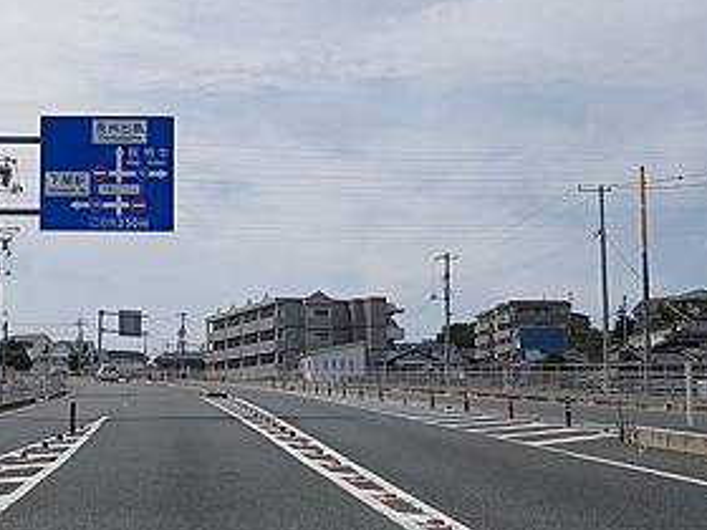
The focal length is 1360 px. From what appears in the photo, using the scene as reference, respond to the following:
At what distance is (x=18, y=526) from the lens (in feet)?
40.0

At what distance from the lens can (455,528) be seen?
41.0 ft

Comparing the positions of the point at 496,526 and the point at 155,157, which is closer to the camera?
the point at 496,526

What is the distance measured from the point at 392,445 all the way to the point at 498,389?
33.7 m

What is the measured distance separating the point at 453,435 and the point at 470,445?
353 cm

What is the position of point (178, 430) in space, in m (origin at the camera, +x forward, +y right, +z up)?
(29.28, -3.81, -3.59)

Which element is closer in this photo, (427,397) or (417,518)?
(417,518)

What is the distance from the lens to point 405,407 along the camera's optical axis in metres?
45.5

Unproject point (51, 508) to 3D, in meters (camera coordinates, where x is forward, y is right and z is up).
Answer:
(13.59, -3.06, -2.48)

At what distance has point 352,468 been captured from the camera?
753 inches

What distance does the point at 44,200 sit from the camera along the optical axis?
35251mm

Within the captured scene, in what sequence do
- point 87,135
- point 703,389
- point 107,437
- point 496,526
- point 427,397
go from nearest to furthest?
point 496,526
point 107,437
point 87,135
point 703,389
point 427,397

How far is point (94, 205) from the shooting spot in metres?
35.6

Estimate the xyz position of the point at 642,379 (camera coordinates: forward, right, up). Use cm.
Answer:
(4777, 981, -392)

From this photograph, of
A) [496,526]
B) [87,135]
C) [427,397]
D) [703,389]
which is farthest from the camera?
[427,397]

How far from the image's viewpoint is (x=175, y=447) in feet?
76.0

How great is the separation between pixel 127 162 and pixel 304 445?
13.8m

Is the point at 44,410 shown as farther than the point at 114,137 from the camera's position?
Yes

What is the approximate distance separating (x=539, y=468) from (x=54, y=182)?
1977cm

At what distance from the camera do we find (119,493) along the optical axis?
49.7 feet

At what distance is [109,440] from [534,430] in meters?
9.23

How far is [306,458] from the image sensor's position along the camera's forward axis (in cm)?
2115

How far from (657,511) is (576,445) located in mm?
10719
